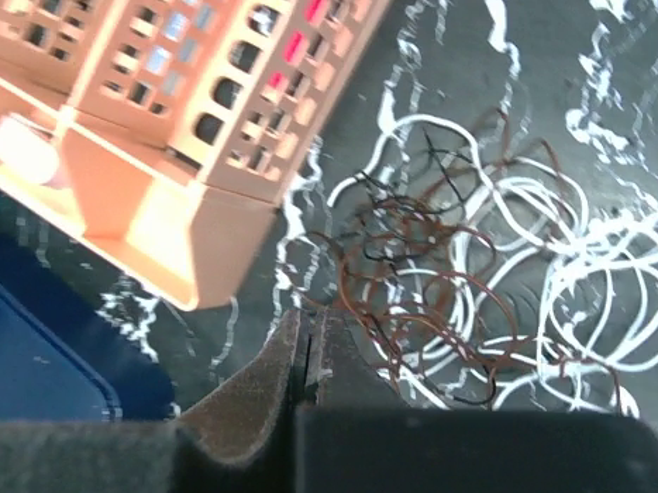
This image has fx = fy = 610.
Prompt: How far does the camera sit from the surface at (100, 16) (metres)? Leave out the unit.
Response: 0.386

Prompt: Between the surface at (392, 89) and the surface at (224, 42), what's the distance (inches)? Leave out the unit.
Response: 4.1

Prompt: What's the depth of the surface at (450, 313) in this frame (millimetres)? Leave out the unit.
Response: 323

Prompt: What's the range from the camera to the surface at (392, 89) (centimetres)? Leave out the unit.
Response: 33.7

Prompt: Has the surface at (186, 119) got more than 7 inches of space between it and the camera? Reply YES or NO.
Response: YES.

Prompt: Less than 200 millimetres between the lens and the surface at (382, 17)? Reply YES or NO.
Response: NO.

